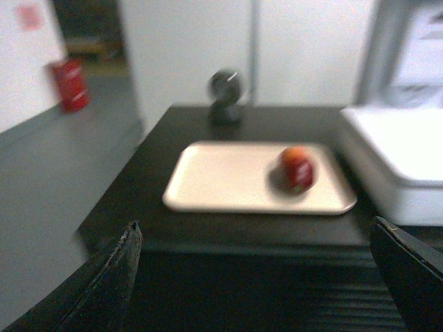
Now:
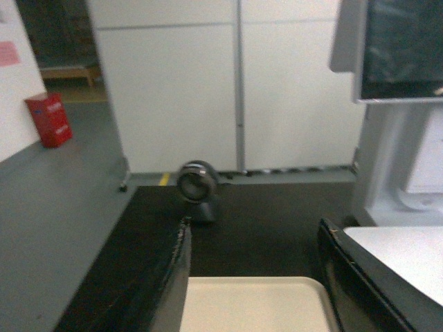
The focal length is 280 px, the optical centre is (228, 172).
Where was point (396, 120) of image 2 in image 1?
[391, 20]
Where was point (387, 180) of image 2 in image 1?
[381, 76]
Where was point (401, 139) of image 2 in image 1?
[393, 36]
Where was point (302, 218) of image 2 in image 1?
[310, 122]
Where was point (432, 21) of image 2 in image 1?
out of view
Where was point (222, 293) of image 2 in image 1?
[247, 155]
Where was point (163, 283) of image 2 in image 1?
on the gripper
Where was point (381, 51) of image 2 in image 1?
out of view
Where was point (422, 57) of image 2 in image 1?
out of view
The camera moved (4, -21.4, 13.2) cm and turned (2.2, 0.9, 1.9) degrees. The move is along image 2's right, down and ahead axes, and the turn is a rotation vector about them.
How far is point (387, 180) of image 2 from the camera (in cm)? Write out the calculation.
Same point in image 1: (381, 76)
Lens distortion: small
Without the rotation = (381, 76) rotated by (-2.2, -0.9, -1.9) degrees = (370, 84)
Parallax in y = 84 - 180 = -96 px
Pixels from centre = 84 - 172 = -88 px
Depth = (focal length × move down - pixels from centre × move ahead) / parallax = (280 × (-21.4) - (-88) × 13.2) / (-96) = (-5992 - (-1161.6)) / (-96) = -4830.4 / (-96) = 50.3 cm
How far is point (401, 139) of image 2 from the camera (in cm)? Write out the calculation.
Same point in image 1: (393, 36)
Lens distortion: small
Without the rotation = (393, 36) rotated by (-2.2, -0.9, -1.9) degrees = (380, 45)
Parallax in y = 45 - 139 = -94 px
Pixels from centre = 45 - 172 = -127 px
Depth = (focal length × move down - pixels from centre × move ahead) / parallax = (280 × (-21.4) - (-127) × 13.2) / (-94) = (-5992 - (-1676.4)) / (-94) = -4315.6 / (-94) = 45.9 cm
